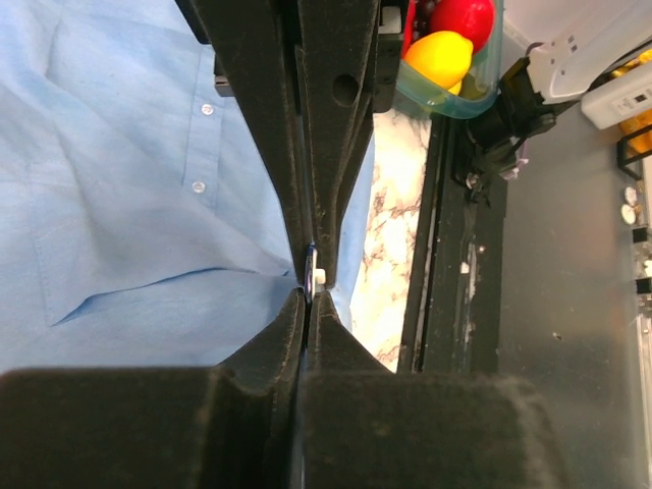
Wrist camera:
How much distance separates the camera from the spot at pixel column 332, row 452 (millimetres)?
30 mm

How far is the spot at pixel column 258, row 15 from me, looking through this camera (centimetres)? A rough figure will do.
10 cm

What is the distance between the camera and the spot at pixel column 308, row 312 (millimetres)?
123 mm

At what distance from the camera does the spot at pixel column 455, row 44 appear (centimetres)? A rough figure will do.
45 cm

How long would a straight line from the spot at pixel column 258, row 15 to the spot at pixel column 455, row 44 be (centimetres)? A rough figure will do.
42 cm

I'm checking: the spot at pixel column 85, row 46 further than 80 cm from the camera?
no

